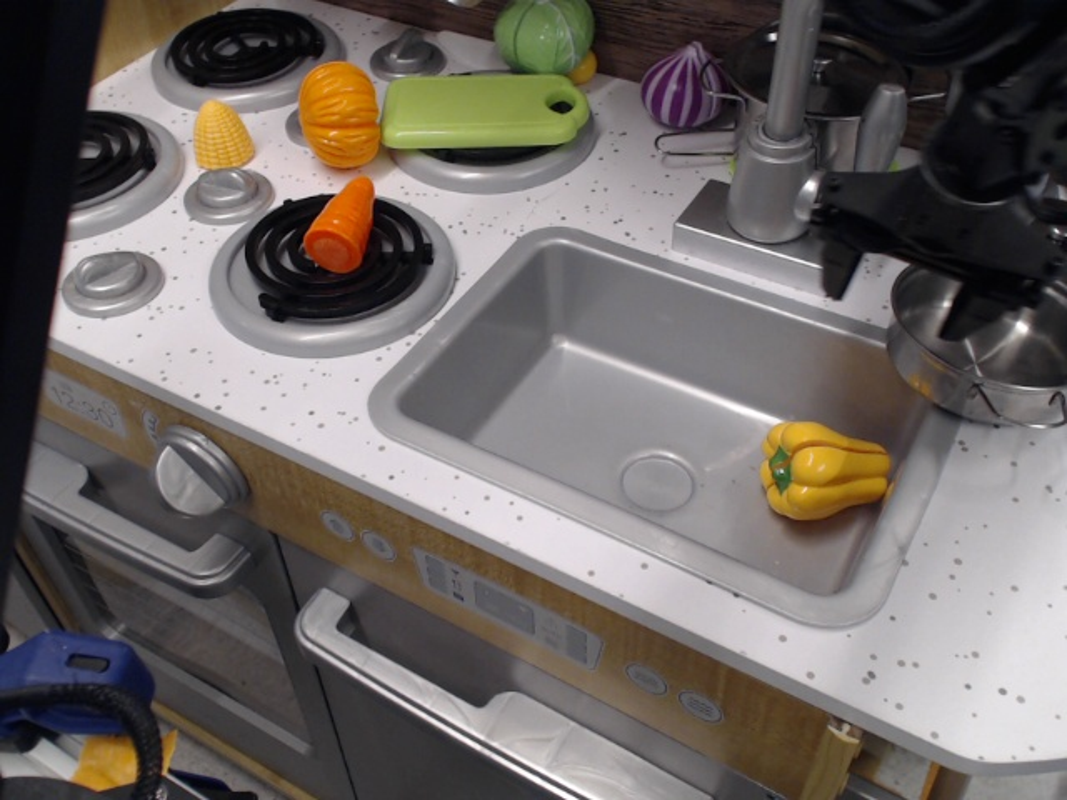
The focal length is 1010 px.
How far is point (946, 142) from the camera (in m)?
0.375
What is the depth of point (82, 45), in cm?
12.9
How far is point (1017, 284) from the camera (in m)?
0.421
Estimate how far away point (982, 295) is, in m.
0.425
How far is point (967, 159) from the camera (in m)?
0.367
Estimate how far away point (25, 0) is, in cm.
12.2
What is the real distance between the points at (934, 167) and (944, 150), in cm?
0.8
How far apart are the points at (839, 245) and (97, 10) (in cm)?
36.5
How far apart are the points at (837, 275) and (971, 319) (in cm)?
6.0
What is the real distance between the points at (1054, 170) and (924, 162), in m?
0.044
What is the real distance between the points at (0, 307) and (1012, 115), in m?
0.322
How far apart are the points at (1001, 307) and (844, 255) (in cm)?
6.8
